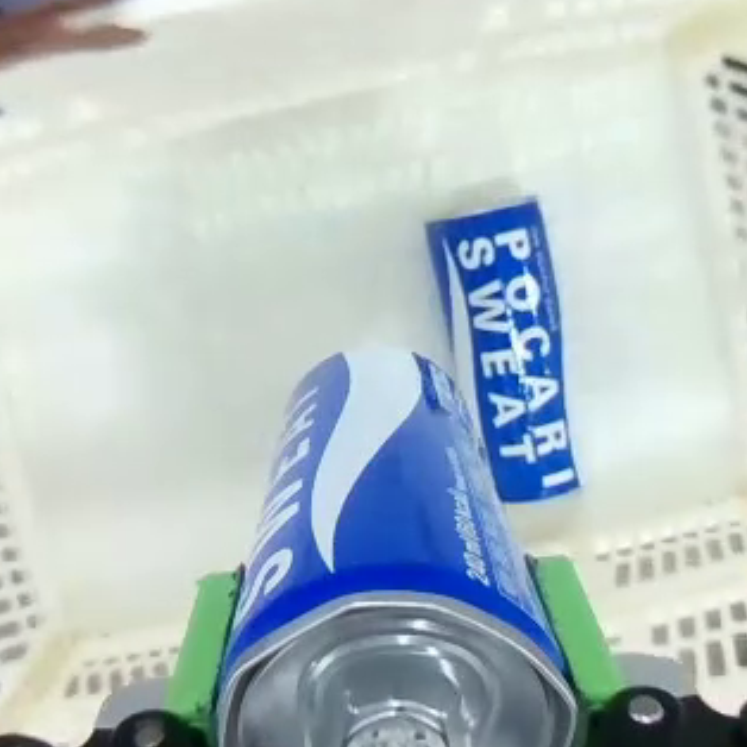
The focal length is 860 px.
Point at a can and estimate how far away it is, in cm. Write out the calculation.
Location: (491, 253)
Edge pixels: (480, 208), (545, 498)
Span in the image = √((545 − 480)² + (498 − 208)²) = 297 px
Real span ≈ 12.7 cm
Distance = focal length × real span ÷ span in the image = 860 × 12.7 ÷ 297 = 36.8 cm
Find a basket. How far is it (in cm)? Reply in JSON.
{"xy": [3, 293], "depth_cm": 39.9}
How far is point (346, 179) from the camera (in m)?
0.390
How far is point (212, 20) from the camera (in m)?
0.212
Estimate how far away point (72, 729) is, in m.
0.335
